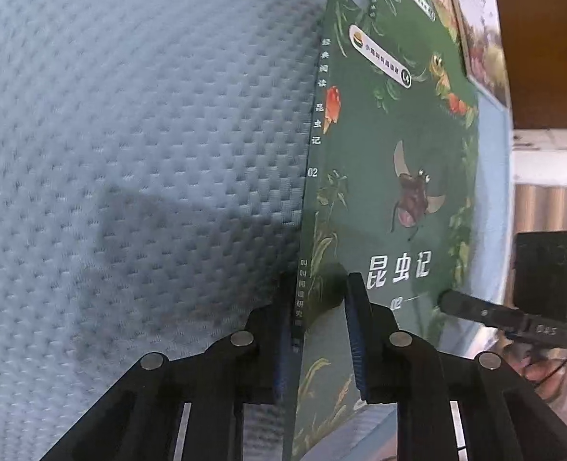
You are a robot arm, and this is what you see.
The spot at pixel (386,128) — depth?
Somewhere near 5.6 in.
The spot at pixel (369,22) — depth?
Somewhere near 5.0 in.
The spot at pixel (141,72) — depth?
Somewhere near 3.3 in.
The spot at pixel (115,119) — depth?
Somewhere near 3.3 in.
